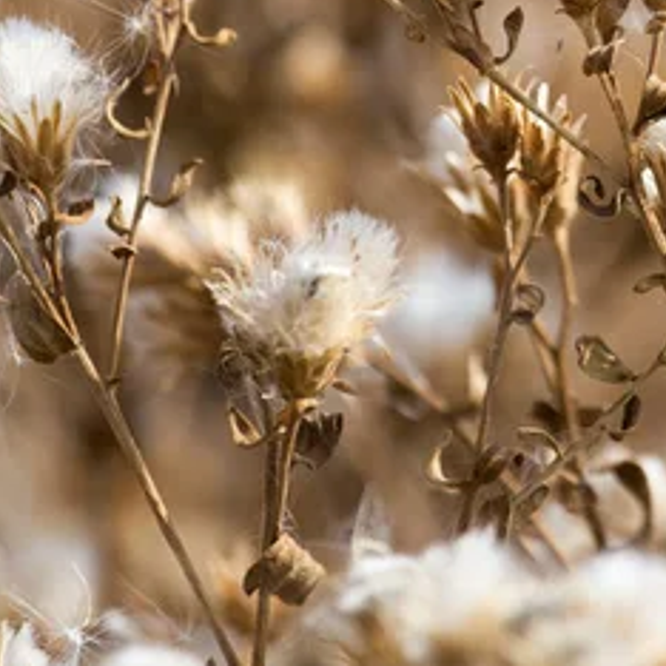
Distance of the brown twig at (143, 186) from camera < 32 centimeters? yes
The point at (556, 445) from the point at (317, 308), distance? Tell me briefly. The point at (317, 308) lies at a distance from the point at (556, 445) of about 2.2 centimeters.
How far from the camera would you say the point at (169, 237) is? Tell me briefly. The point at (169, 237) sits 25.6 centimeters from the camera.
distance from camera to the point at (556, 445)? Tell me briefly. The range from the camera to the point at (556, 445) is 22.5 centimeters.
